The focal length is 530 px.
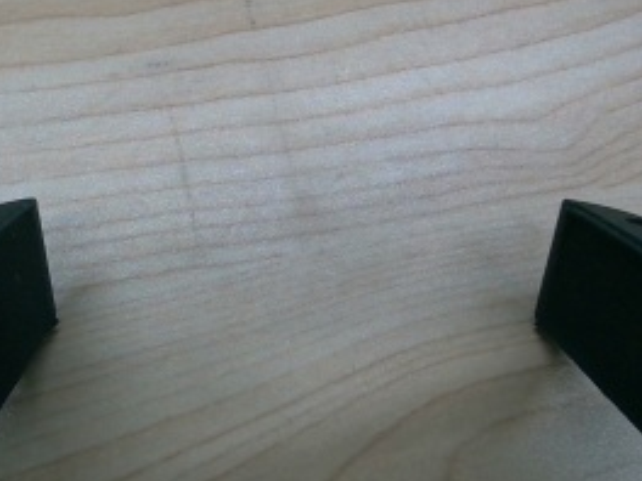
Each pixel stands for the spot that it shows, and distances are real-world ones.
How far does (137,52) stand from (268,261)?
0.190 ft

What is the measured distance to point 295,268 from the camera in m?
0.10

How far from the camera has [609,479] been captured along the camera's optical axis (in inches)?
3.67

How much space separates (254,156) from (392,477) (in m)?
0.07

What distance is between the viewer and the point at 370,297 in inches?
3.92

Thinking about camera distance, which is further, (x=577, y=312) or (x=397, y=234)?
(x=397, y=234)

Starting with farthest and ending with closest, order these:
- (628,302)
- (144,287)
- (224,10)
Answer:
(224,10)
(144,287)
(628,302)

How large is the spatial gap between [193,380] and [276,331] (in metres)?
0.02

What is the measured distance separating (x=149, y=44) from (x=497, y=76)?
0.259ft

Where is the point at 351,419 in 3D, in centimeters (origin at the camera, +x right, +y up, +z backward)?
(0.5, -3.1, -9.1)

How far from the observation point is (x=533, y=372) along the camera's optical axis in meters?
0.10

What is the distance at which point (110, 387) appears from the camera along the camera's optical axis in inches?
3.44

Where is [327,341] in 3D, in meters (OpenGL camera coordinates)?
(0.001, -0.018, -0.095)

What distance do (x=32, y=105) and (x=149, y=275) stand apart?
1.86 inches

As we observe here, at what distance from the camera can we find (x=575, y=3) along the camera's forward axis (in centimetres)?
13.5

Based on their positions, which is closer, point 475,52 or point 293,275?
point 293,275

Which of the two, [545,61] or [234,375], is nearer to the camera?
[234,375]

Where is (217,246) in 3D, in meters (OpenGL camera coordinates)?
(-0.020, -0.001, -0.099)

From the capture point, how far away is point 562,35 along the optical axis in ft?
0.43

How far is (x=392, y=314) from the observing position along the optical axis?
0.324 ft

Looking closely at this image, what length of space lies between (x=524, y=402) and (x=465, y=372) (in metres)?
0.01

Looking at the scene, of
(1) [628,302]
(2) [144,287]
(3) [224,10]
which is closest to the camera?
(1) [628,302]

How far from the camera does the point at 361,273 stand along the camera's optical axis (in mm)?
101
